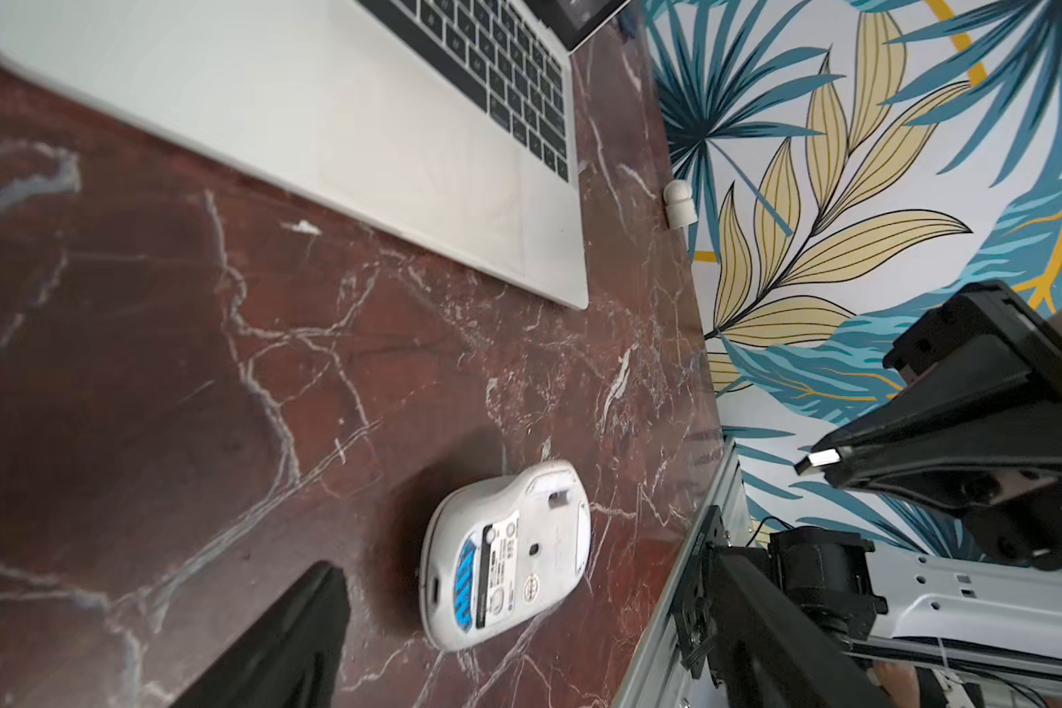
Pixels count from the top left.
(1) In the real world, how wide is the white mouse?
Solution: ~6.1 cm
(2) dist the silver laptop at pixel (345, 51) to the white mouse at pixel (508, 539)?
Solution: ~20.7 cm
